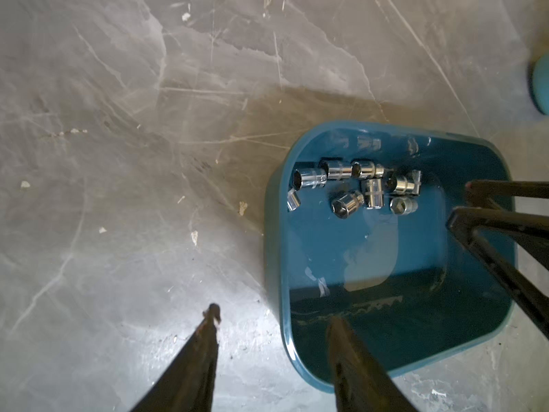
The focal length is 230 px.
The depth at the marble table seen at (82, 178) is fifteen centimetres.
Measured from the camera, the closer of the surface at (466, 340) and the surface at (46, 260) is the surface at (46, 260).
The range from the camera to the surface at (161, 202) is seventeen centimetres.
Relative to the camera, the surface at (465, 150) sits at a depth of twenty-two centimetres.
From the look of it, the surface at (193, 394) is seven centimetres from the camera.
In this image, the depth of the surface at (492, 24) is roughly thirty-three centimetres.
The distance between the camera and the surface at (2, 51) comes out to fourteen centimetres.
